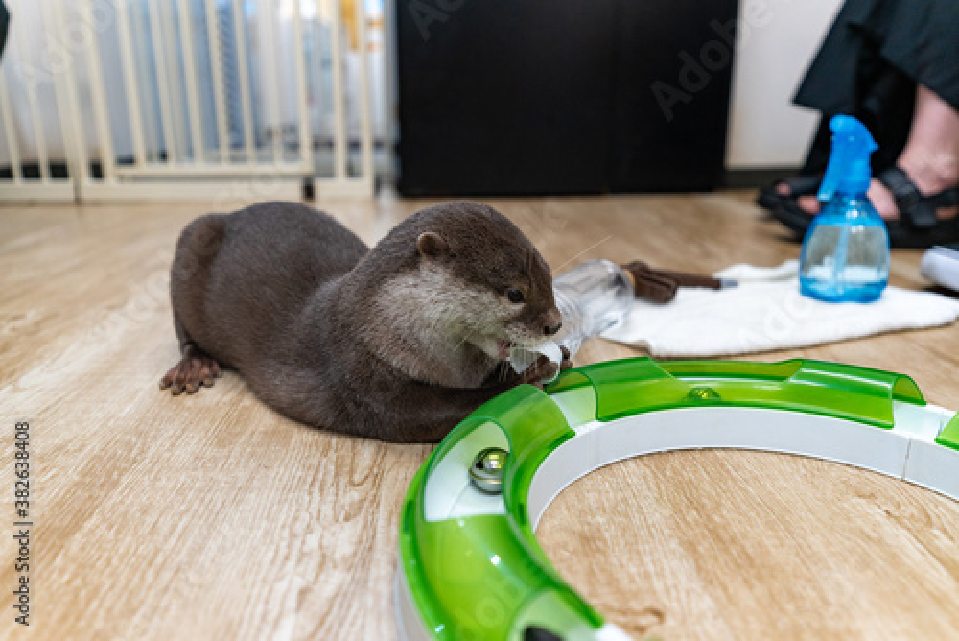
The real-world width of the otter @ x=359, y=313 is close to 15.2 cm.
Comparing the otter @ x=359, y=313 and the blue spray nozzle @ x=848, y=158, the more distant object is the blue spray nozzle.
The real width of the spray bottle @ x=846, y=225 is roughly 8.3 cm.
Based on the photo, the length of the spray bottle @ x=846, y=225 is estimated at 20.5 cm.
